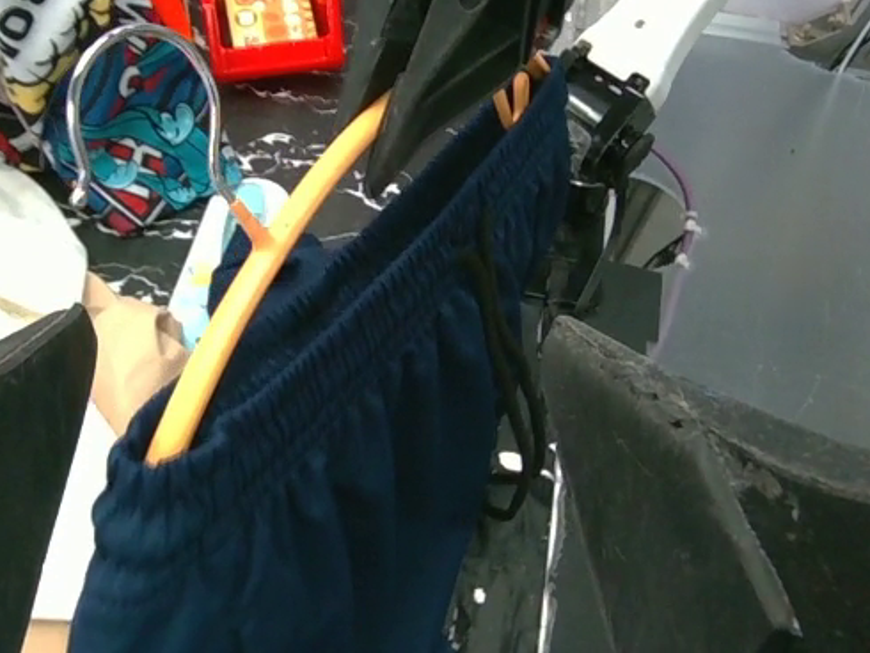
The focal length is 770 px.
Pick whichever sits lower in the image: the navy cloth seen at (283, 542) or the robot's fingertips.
the navy cloth seen at (283, 542)
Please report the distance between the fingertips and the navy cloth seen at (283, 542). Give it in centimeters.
12.0 cm
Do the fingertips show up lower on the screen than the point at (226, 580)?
no
